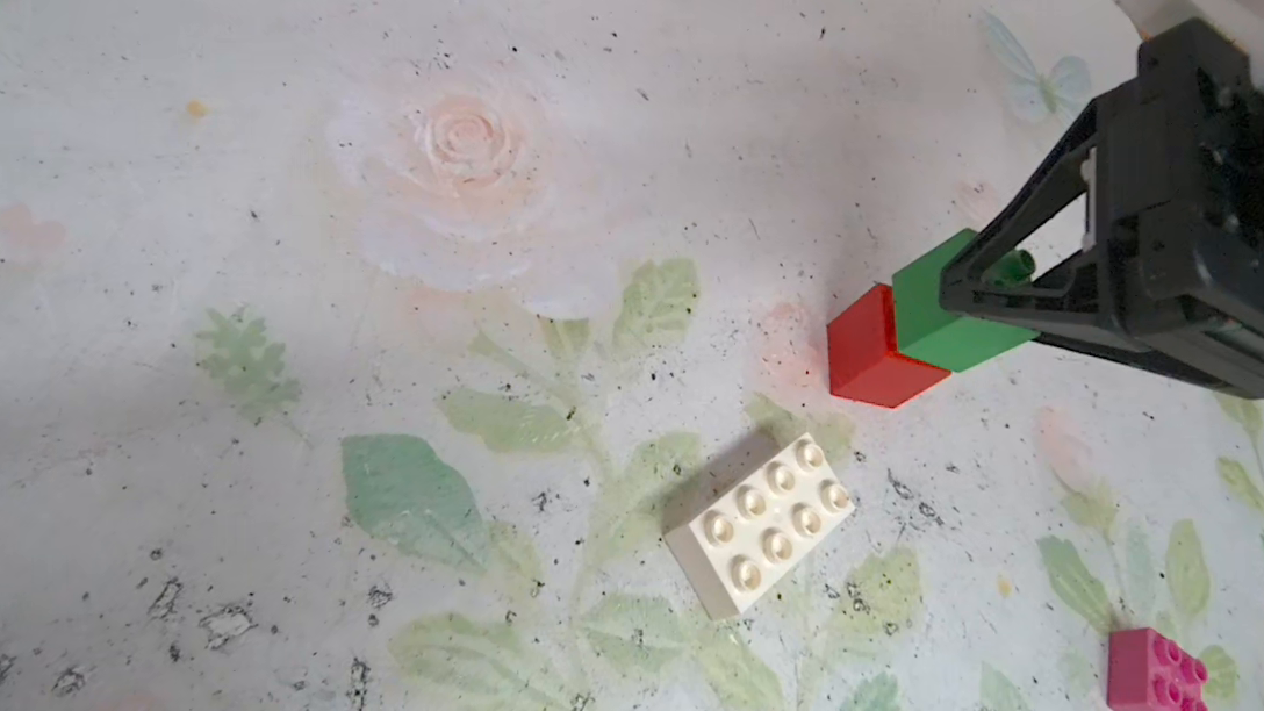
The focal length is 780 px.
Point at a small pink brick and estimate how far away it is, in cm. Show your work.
Position in the image: (1161, 701)
Edges: (1107, 684), (1203, 684)
Span in pixels = 1203 − 1107 = 96 px
True span ≈ 3.9 cm
Depth = focal length × true span / span in pixels = 780 × 3.9 / 96 = 31.7 cm
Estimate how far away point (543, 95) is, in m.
0.320
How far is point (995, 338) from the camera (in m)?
0.281
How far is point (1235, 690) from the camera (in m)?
0.373
